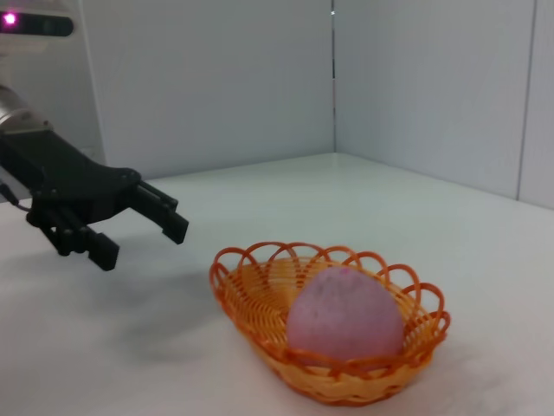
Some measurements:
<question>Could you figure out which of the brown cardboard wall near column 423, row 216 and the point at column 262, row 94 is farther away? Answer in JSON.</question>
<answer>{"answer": null}</answer>
<question>depth from camera for the point at column 117, row 39
(Unit: metres) Answer in JSON.</question>
<answer>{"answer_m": 0.774}</answer>
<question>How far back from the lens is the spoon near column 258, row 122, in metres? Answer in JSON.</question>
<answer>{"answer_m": null}</answer>
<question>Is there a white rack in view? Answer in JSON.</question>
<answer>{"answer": false}</answer>
<question>Can you tell me which is farther away, the basket near column 252, row 290 or the point at column 322, row 307? Answer in JSON.</question>
<answer>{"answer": "basket near column 252, row 290"}</answer>
